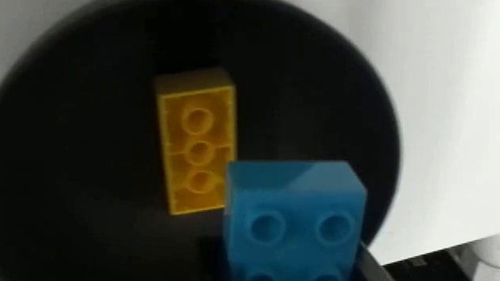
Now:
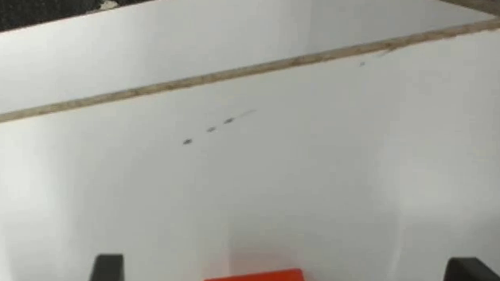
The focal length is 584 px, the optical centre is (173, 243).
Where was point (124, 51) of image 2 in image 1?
out of view
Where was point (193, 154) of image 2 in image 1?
out of view
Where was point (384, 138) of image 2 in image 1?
out of view
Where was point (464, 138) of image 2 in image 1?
out of view
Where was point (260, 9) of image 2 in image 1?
out of view
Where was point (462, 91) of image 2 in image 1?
out of view
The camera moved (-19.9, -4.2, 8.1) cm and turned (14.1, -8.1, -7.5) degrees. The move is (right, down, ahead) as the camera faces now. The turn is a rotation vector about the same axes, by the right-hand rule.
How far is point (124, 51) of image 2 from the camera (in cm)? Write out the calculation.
Match in image 1: out of view, so can't triangulate
Depth by eye ≈ 47.0 cm
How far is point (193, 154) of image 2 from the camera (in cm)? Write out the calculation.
Match in image 1: out of view, so can't triangulate
Depth by eye ≈ 17.3 cm
